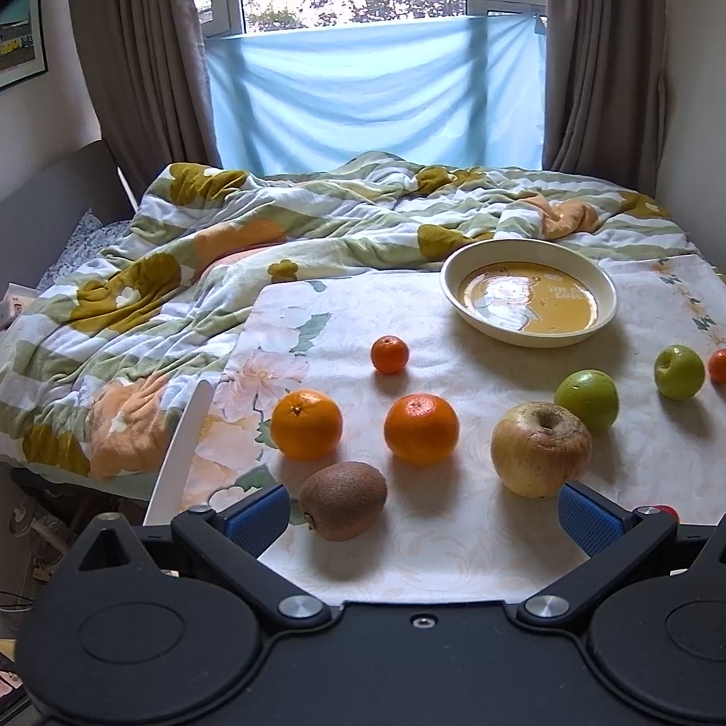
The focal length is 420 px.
Trimming the image upward from its lower edge, which of the kiwi or the small mandarin at pixel (389,354) is the last to be trimmed off? -> the small mandarin
In image coordinates where y increases downward, which object has the bigger y value: the small mandarin at pixel (389,354) or the kiwi? -> the kiwi
Seen from the camera, in which direction would pushing the kiwi sideways first bring it nearer to the wrinkled yellow apple: right or left? -> right
To swap the wrinkled yellow apple and the kiwi, which way should someone at the camera slide the wrinkled yellow apple, left or right? -> left
